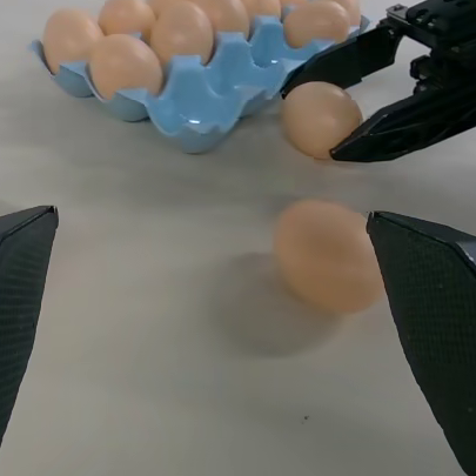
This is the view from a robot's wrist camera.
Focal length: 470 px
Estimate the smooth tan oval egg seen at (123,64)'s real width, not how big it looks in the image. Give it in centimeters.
3.8

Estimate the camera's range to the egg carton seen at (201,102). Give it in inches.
10.1

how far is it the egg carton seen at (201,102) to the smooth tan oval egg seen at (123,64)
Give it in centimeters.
4.7

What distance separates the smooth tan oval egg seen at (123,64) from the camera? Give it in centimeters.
24.8

